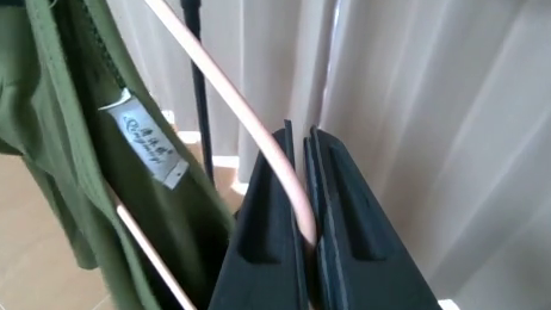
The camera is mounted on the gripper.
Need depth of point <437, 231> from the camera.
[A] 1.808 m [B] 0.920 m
B
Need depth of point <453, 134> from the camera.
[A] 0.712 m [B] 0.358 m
A
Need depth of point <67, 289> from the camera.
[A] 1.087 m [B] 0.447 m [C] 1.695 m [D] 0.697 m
A
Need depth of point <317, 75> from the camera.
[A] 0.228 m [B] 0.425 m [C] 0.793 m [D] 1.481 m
C
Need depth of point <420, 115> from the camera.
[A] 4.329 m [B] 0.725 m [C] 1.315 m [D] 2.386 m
B
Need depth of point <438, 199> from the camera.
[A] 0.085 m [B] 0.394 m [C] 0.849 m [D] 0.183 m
C
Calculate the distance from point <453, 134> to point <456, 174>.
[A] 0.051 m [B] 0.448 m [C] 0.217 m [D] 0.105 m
D
